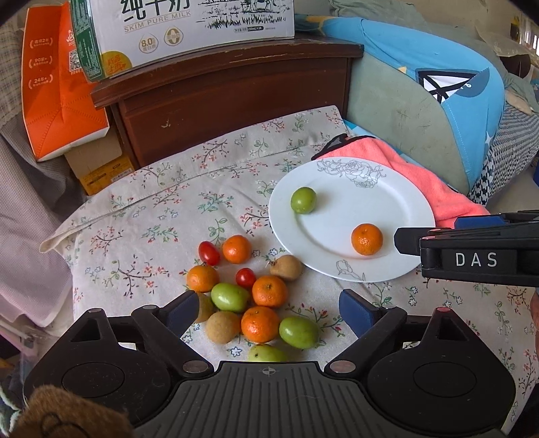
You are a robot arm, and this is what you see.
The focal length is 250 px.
1. Quick one: the green fruit at (303, 199) narrower than 7.1 centimetres?
yes
2. To reach the green fruit at (303, 199), does the white plate at (401, 202) need to go left or right, judging by the image?
left
3. The pink towel at (421, 182) is fixed in place; which horizontal direction should the dark wooden headboard at (236, 91) be shifted to reach it?
right
